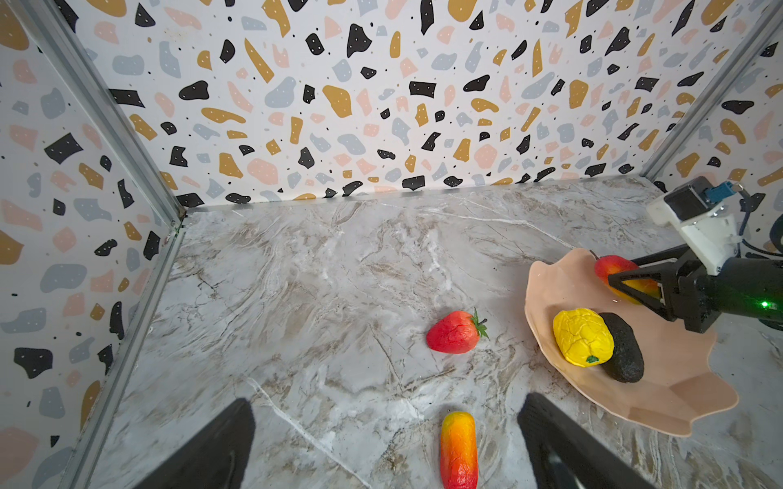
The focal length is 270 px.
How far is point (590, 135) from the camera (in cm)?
65.5
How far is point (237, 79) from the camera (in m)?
0.448
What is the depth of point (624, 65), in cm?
55.3
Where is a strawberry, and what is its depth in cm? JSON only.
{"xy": [452, 337], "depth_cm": 37.8}
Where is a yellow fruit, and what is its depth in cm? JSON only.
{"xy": [583, 337], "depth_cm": 35.8}
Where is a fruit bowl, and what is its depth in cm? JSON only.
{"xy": [678, 393], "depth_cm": 34.9}
